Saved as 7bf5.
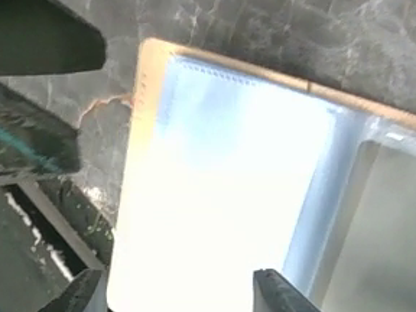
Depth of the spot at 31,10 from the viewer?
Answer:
208 millimetres
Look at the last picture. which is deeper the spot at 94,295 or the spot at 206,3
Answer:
the spot at 206,3
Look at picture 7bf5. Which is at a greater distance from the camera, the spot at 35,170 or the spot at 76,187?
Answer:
the spot at 76,187
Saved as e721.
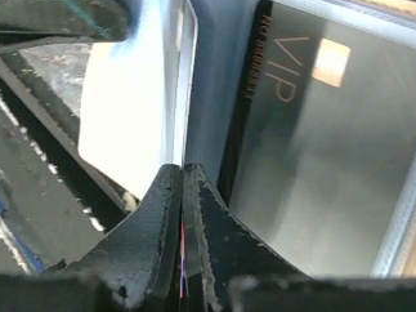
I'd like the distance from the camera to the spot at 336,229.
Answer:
166 millimetres
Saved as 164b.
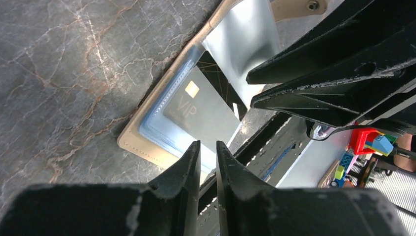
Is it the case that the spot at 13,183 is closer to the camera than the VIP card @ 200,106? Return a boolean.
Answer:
true
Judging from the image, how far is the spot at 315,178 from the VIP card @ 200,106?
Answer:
526 millimetres
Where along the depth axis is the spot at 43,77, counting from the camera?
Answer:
100 millimetres
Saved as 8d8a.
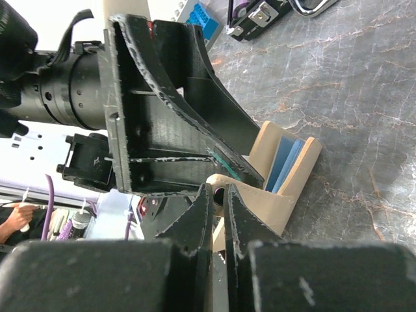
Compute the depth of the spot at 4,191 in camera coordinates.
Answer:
725 millimetres
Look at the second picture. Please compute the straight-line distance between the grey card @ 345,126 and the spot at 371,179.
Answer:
16 millimetres
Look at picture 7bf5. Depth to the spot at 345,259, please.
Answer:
174 millimetres
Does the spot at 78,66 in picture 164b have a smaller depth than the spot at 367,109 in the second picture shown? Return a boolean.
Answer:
true
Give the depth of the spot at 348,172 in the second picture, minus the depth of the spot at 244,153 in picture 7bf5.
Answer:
-38 millimetres
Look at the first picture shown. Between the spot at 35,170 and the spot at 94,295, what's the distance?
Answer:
54 millimetres
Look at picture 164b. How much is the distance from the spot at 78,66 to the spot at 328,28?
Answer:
161 millimetres
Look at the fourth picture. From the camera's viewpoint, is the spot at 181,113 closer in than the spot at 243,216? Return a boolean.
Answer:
false
